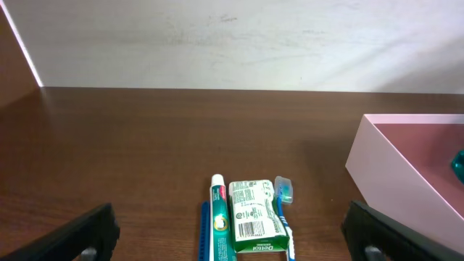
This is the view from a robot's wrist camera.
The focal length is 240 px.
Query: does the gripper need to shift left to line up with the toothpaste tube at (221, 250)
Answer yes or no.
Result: yes
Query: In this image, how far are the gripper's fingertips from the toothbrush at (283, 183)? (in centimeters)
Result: 23.9 centimeters in a straight line.
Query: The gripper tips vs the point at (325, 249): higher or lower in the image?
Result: In the image, the gripper tips appear higher than the point at (325, 249).
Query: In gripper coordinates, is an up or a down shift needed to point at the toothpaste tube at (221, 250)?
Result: Go down.
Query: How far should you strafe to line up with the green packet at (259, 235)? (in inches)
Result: 1.1 inches right, more or less.
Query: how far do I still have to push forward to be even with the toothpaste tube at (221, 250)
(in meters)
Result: 0.089 meters from the fingertips.
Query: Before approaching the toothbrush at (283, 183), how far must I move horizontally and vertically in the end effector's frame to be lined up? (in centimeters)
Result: Move 6.9 centimeters right and 13.3 centimeters down.
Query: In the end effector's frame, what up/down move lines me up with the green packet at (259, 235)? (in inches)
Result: Move 4.9 inches down.
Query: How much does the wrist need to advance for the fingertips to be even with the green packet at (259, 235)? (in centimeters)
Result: 9.3 centimeters in the pointing direction.
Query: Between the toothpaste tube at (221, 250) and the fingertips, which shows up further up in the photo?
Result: The fingertips are further up in the photo.
